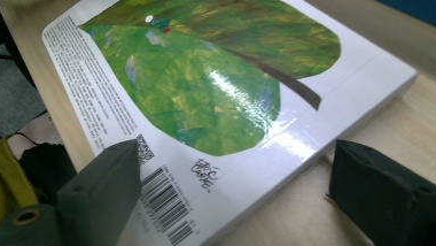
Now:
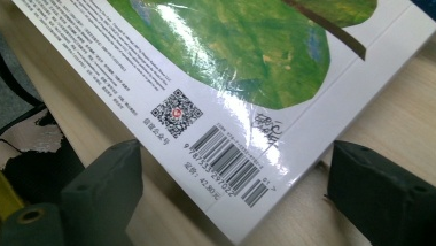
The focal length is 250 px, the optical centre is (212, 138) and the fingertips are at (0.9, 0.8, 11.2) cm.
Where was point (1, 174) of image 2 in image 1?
[17, 163]
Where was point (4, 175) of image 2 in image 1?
[19, 164]
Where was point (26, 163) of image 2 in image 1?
[40, 154]
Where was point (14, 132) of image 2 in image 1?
[31, 127]
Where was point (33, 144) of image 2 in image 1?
[47, 137]
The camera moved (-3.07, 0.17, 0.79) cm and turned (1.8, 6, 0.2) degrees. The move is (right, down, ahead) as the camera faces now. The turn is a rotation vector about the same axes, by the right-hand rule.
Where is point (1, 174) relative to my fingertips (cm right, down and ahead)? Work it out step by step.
Same point in image 1: (17, 163)
Lens distortion: small
Corrected for the turn = (17, 163) rotated by (-1.8, -6, -0.2) degrees = (-30, 175)
Disparity in x = -30 − 1 = -31 px
Pixels from centre = -30 − 212 = -242 px
Depth = (focal length × move right − pixels from centre × move ahead) / disparity = (250 × (-3.07) − (-242) × 0.79) / (-31) = (-767.5 − (-191.18)) / (-31) = -576.32 / (-31) = 18.6 cm
Right of the camera ≈ -15.9 cm
Down from the camera ≈ 2.7 cm
Offset = (right, down, depth) − fingertips = (-15.9, 2.7, 18.6) − (0.9, 0.8, 11.2) = (-16.8, 1.9, 7.4) cm
Is that point where the fingertips would close? no
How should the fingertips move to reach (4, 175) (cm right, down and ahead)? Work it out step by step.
Same point in image 1: (19, 164)
Lens distortion: small
Corrected for the turn = (19, 164) rotated by (-1.8, -6, -0.2) degrees = (-27, 176)
Disparity in x = -27 − 4 = -31 px
Pixels from centre = -27 − 212 = -239 px
Depth = (focal length × move right − pixels from centre × move ahead) / disparity = (250 × (-3.07) − (-239) × 0.79) / (-31) = (-767.5 − (-188.81)) / (-31) = -578.69 / (-31) = 18.7 cm
Right of the camera ≈ -15.8 cm
Down from the camera ≈ 2.8 cm
Offset = (right, down, depth) − fingertips = (-15.8, 2.8, 18.7) − (0.9, 0.8, 11.2) = (-16.7, 2.0, 7.5) cm
Is that point where the fingertips would close? no
